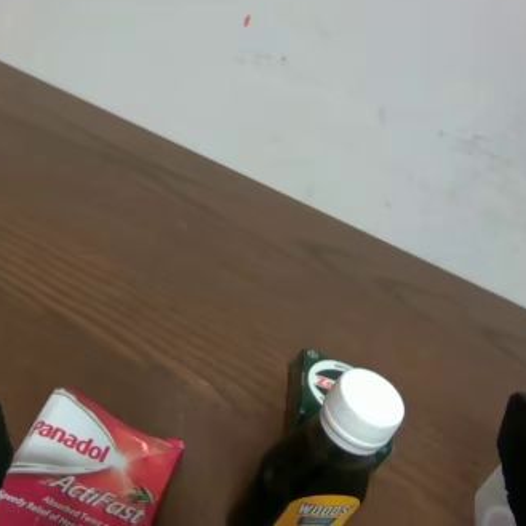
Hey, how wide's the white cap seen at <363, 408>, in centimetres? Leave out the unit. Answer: 2.9
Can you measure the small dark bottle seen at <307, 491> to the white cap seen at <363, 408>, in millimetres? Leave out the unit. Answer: 46
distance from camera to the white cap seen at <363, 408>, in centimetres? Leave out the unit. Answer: 20.4
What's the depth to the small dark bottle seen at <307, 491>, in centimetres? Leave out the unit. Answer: 21.7
